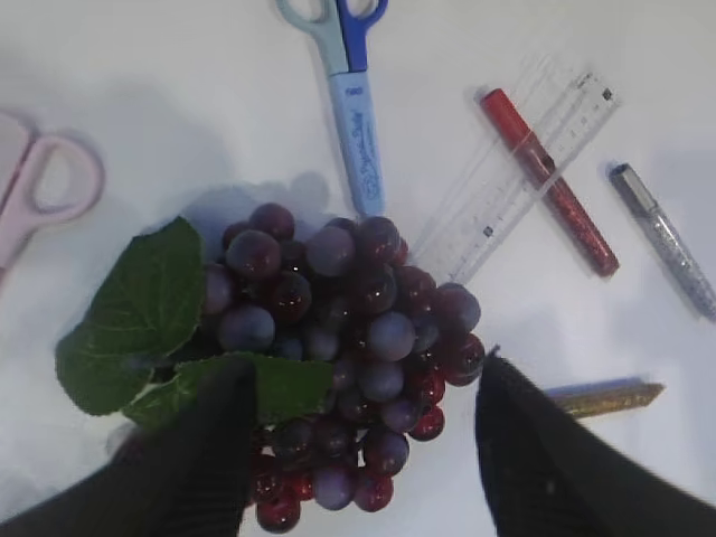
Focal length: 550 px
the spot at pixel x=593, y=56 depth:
12 inches.
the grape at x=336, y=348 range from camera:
9 inches.
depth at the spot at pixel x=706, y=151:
14 inches.
